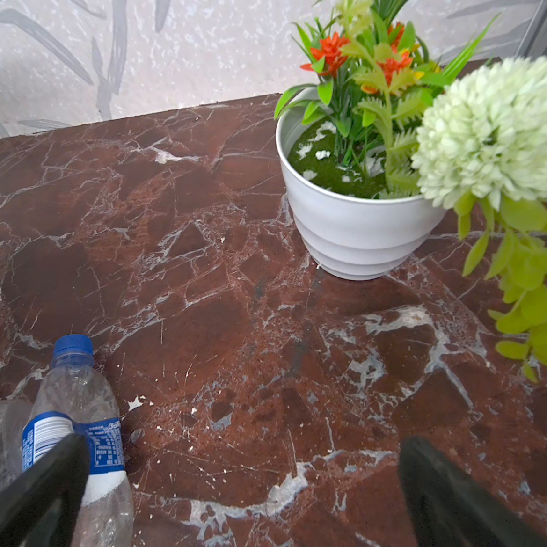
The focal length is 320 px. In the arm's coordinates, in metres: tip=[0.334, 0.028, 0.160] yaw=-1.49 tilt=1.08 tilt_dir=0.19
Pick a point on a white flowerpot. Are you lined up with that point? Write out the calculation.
White flowerpot: at (350, 234)
Where the gripper would land, going straight down: (279, 478)
Gap right in the image ≈ 0.064 m
Gap up in the image ≈ 0.122 m
Image right, in the arm's axes = (cos(yaw), sin(yaw)) = (cos(-1.49), sin(-1.49)) = (0.081, -0.997)
Image up, in the arm's axes = (-sin(yaw), cos(yaw)) = (0.997, 0.081)
Move = gap right × image right + gap up × image up = 0.064 × (0.081, -0.997) + 0.122 × (0.997, 0.081) = (0.127, -0.054) m
Goal = tip + move = (0.334, 0.028) + (0.127, -0.054) = (0.461, -0.026) m
Distance to move = √(0.127² + (-0.054)²) = 0.138 m
Lined up (within 0.02 m)? 0.138 ≥ 0.02, so no
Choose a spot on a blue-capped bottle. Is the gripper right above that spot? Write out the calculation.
Blue-capped bottle: at (73, 408)
Where the gripper would land, going straight down: (279, 478)
Gap right in the image ≈ -0.142 m
Gap up in the image ≈ 0.042 m
Image right, in the arm's axes = (cos(yaw), sin(yaw)) = (cos(-1.49), sin(-1.49)) = (0.081, -0.997)
Image up, in the arm's axes = (-sin(yaw), cos(yaw)) = (0.997, 0.081)
Move = gap right × image right + gap up × image up = -0.142 × (0.081, -0.997) + 0.042 × (0.997, 0.081) = (0.030, 0.145) m
Goal = tip + move = (0.334, 0.028) + (0.030, 0.145) = (0.364, 0.173) m
Distance to move = √(0.030² + 0.145²) = 0.148 m
Lined up (within 0.02 m)? 0.148 ≥ 0.02, so no
